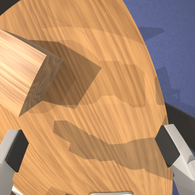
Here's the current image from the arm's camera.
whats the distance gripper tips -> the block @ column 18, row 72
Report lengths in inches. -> 2.7 inches.
